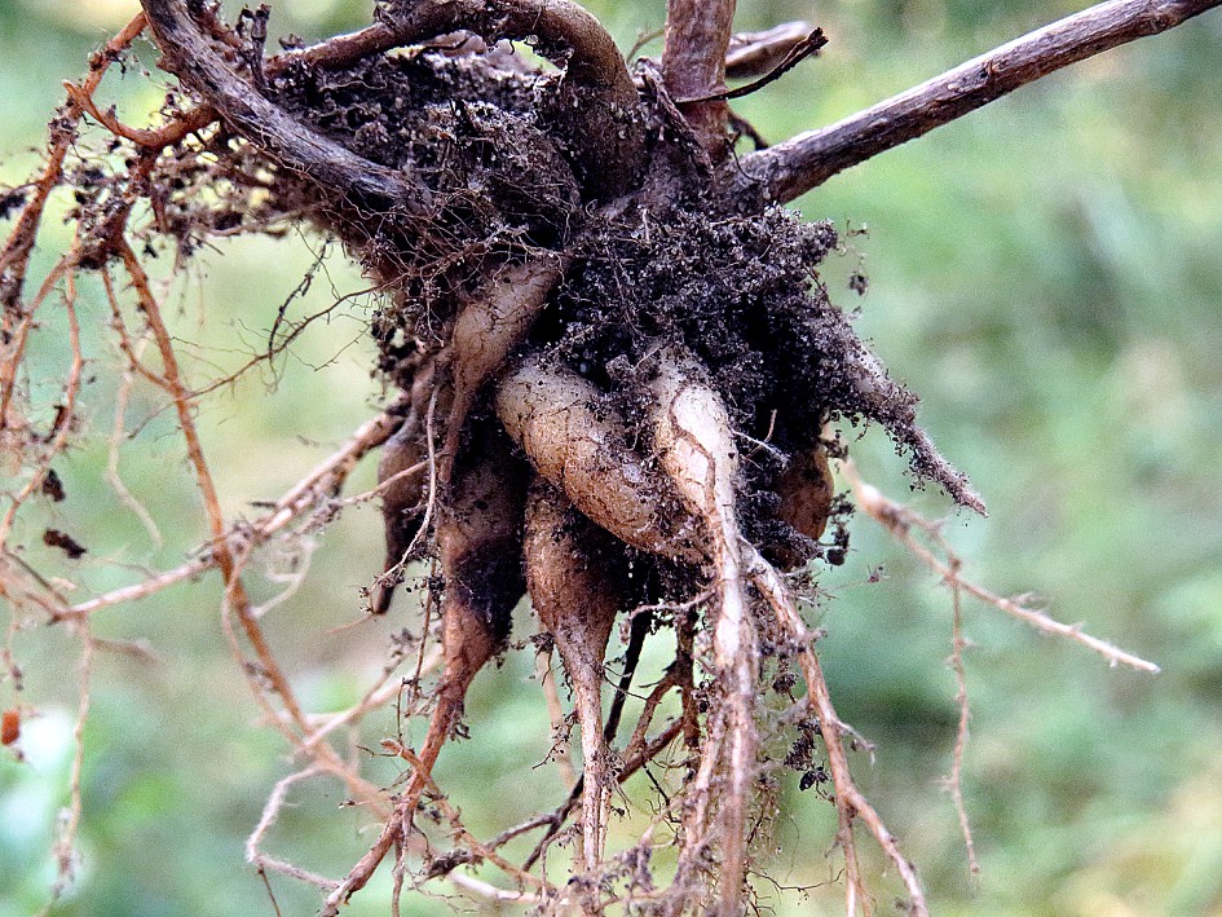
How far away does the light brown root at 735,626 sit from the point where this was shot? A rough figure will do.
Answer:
Looks like 34 cm.
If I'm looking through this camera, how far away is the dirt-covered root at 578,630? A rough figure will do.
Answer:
Around 39 cm.
